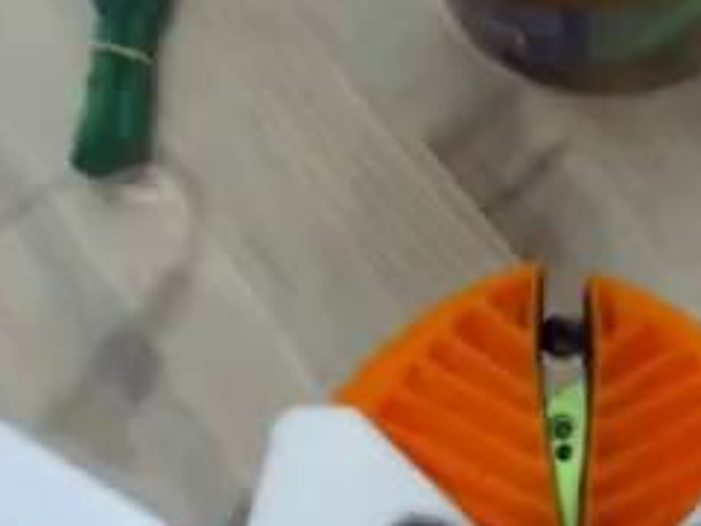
- Could you estimate how far the spot at <129, 425> is from the camera in meters?
- Roughly 0.438 meters from the viewpoint.
- Is the distance from the camera to the spot at <83, 214> greater than the distance to the spot at <611, 27>? Write 1 for yes and 0 for no.
- 1
- Checking: how far is the spot at <42, 334> from my camera right now in meters?
- Somewhere near 0.457 meters.
- How far does the camera sit from the spot at <550, 45> in meters?
- I'd say 0.385 meters.
- Quick one: depth of the spot at <664, 173> in meters?
- The spot at <664, 173> sits about 0.405 meters away.
- Looking at this photo, what's the depth of the spot at <673, 71> in meters?
- Looks like 0.414 meters.
- If you measured straight from the spot at <611, 27> to the spot at <664, 173> with a ruler, what would you get in meters?
- Around 0.070 meters.
